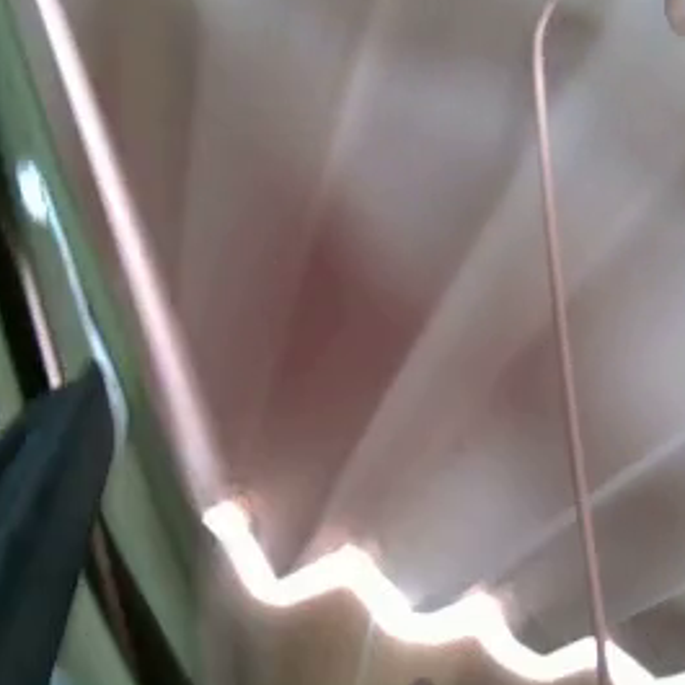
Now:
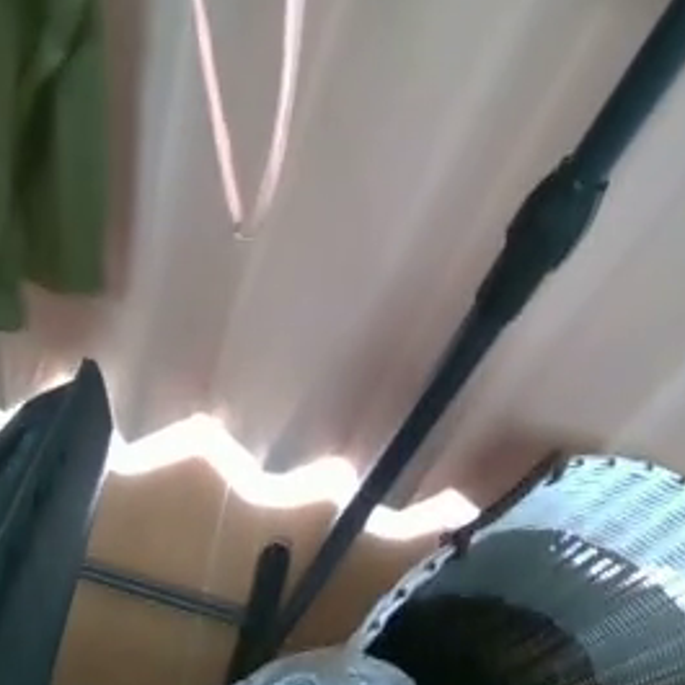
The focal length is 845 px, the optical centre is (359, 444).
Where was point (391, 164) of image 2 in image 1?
[605, 433]
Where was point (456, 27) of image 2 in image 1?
out of view
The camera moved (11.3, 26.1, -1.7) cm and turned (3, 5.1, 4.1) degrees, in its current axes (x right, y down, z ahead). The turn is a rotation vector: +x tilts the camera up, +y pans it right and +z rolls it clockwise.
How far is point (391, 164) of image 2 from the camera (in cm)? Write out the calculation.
Same point in image 1: (605, 433)
Lens distortion: small
Without the rotation = (605, 433) rotated by (-3, -5.1, -4.1) degrees = (526, 462)
Parallax in y = 462 − 164 = 298 px
Pixels from centre = 462 − 444 = 18 px
Depth = (focal length × move down − pixels from centre × move ahead) / parallax = (845 × 26.1 − 18 × (-1.7)) / 298 = (22054.5 − (-30.6)) / 298 = 22085.1 / 298 = 74.1 cm
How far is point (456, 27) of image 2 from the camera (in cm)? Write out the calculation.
Same point in image 1: out of view, so can't triangulate
Depth by eye ≈ 62.4 cm
